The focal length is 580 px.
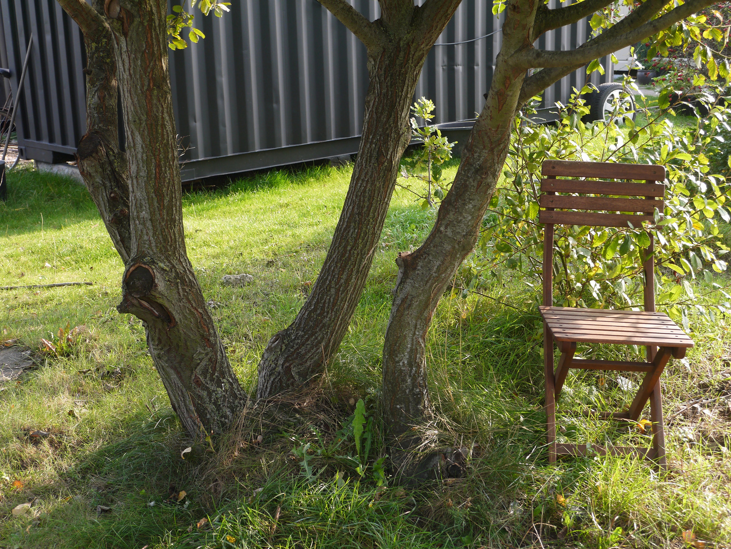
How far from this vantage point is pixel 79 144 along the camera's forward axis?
244 centimetres

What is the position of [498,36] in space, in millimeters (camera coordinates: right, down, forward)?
(2225, -3972, 9664)

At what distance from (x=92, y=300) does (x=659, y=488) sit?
13.1ft

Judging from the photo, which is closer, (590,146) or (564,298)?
(564,298)

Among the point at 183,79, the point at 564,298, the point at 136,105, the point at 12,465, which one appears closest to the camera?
the point at 136,105

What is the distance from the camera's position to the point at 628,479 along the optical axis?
89.4 inches

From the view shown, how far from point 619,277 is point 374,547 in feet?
6.74

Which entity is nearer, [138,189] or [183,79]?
[138,189]

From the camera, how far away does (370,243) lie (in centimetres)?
275

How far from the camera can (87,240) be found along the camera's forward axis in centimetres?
586

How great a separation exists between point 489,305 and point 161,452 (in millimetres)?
2092

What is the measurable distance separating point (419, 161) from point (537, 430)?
199 centimetres

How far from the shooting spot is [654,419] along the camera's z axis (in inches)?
100

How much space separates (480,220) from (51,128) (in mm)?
7448

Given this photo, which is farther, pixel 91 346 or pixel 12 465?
pixel 91 346

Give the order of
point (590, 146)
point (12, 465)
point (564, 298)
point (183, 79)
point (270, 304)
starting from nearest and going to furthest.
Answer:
point (12, 465) < point (564, 298) < point (270, 304) < point (590, 146) < point (183, 79)

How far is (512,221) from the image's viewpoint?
11.1ft

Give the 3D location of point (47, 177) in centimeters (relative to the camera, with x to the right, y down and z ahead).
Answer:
(-427, -130, 776)

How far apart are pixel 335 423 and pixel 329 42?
21.4 ft

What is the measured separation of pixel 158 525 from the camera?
2.28m

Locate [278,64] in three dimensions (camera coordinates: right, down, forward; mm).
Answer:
(-1125, -2729, 7523)

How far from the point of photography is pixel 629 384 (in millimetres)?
2971

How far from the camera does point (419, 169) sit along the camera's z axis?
4.11 m
